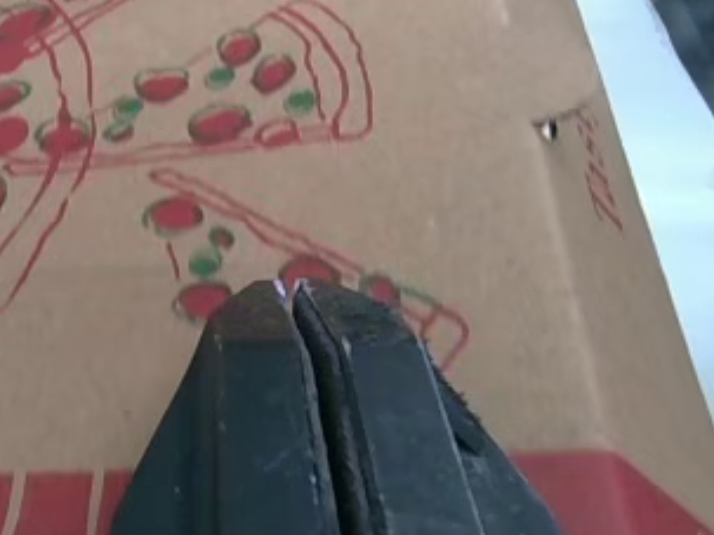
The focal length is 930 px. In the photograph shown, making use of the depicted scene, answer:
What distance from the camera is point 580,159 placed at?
0.13 metres

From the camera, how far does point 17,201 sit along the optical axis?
0.407ft

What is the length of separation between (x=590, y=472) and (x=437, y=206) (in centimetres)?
3.7

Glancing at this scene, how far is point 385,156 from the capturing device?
0.12 meters

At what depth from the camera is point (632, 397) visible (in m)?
0.11

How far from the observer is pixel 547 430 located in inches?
3.85

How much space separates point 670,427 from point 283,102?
64 mm

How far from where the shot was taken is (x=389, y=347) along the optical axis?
0.08 meters

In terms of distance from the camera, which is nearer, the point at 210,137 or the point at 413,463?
the point at 413,463

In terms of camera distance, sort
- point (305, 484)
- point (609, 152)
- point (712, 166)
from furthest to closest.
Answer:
1. point (712, 166)
2. point (609, 152)
3. point (305, 484)

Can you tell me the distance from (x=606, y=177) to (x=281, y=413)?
0.08m

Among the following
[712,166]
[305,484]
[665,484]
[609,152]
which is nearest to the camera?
[305,484]

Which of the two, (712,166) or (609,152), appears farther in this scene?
(712,166)

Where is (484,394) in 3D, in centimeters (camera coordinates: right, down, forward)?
(1.3, 1.3, 10.0)

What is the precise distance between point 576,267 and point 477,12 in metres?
0.04

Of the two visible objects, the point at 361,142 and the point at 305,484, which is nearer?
the point at 305,484

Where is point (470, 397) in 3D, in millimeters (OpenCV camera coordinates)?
(12, 13, 100)

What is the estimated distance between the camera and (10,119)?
135 millimetres

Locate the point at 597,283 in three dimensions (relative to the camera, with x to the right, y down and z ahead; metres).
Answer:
(0.028, 0.002, 0.115)

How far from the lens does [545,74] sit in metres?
0.13

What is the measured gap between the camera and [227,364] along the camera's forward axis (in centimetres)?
7.5

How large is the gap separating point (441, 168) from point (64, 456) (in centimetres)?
5.8
